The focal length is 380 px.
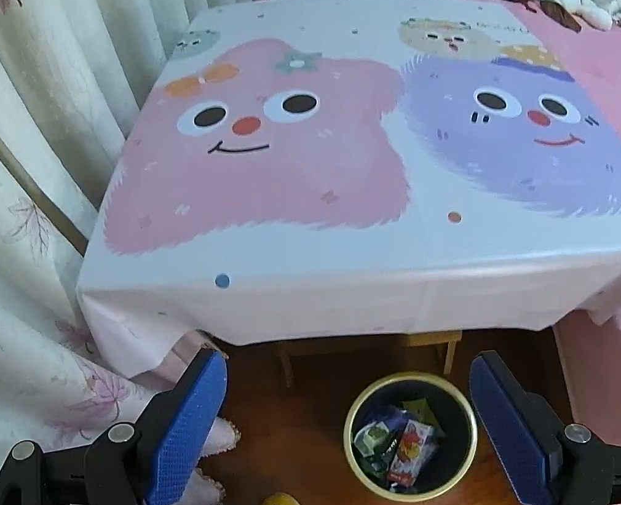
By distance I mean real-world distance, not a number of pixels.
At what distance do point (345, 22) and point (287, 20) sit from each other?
11.6cm

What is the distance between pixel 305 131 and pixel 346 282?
208 mm

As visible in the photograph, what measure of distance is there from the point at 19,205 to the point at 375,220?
368 mm

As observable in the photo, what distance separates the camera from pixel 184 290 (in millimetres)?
361

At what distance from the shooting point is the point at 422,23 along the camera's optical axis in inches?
23.79

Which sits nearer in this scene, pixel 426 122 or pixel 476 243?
pixel 476 243

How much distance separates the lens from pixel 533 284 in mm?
366

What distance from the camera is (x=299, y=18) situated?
64.6 cm

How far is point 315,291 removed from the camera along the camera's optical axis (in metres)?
0.354

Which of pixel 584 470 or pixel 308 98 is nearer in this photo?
pixel 584 470

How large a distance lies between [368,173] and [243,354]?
2.386ft

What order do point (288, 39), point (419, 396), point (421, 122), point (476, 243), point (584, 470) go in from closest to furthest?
point (584, 470), point (476, 243), point (421, 122), point (288, 39), point (419, 396)

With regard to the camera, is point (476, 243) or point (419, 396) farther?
point (419, 396)

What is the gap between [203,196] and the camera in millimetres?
415

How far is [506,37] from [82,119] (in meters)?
0.725

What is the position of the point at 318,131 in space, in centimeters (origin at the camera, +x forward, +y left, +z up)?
(44.9, -0.8, 14.6)

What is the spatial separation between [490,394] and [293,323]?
311 mm

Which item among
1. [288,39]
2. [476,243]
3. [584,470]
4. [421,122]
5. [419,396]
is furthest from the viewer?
[419,396]

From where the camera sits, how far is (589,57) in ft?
2.684

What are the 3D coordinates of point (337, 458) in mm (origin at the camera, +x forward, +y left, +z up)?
(834, -59, -499)

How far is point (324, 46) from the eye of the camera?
1.867 feet

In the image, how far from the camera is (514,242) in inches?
13.57

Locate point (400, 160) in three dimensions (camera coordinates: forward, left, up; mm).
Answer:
(411, -99, 102)
